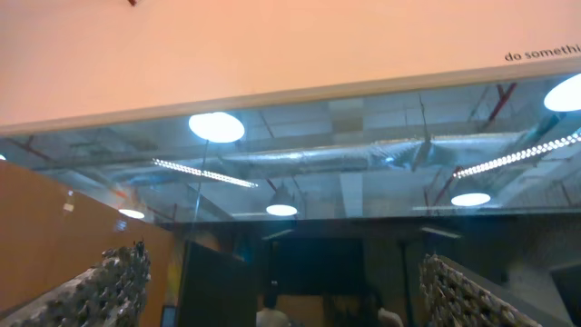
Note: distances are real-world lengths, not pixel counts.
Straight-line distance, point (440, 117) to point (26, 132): 1241 millimeters.
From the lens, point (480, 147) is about 1272 millimeters away.
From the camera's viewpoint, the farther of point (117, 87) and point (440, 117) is point (440, 117).
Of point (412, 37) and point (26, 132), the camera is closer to point (412, 37).
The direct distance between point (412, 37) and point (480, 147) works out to 929 millimeters.
